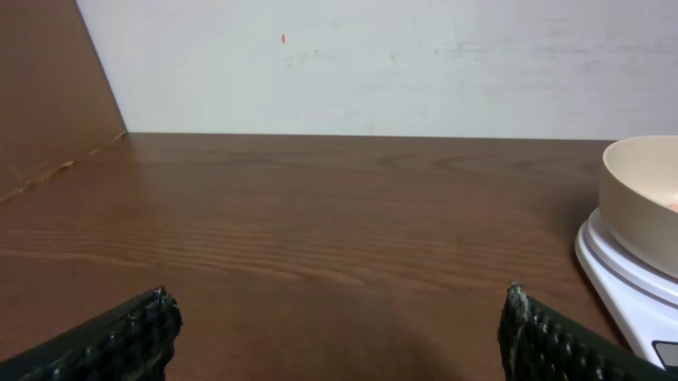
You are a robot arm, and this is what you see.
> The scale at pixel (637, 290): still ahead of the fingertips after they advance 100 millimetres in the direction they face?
Yes.
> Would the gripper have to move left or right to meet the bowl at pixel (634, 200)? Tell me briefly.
Right, that's it.
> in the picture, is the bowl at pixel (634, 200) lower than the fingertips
No.
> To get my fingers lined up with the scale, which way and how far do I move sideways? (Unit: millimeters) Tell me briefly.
Close to 234 millimetres right.
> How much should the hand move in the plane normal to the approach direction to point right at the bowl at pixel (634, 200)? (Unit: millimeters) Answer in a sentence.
Aligning the claw with the bowl at pixel (634, 200) in the gripper's frame takes 214 millimetres right and 43 millimetres down.
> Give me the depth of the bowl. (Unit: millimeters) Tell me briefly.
249 millimetres.
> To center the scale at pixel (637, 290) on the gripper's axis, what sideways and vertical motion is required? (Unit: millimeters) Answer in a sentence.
It's 234 millimetres right and 116 millimetres down in the gripper's frame.
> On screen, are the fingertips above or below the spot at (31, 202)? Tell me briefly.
In the image, the fingertips are below the spot at (31, 202).
